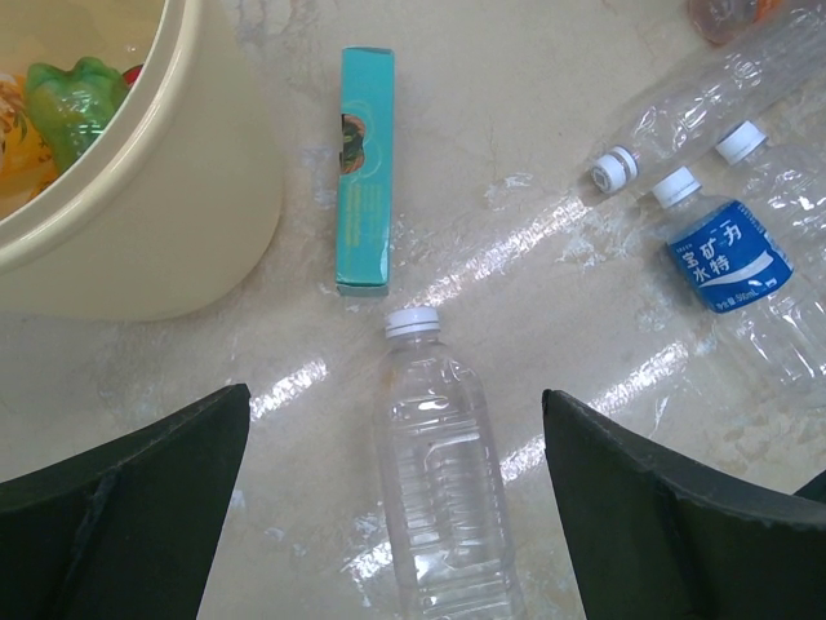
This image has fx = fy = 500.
The teal box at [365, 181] lies ahead of the gripper tips, along the gripper axis, by 244mm.
With respect to the gripper tips, the lateral displacement of the teal box is 31mm to the left.
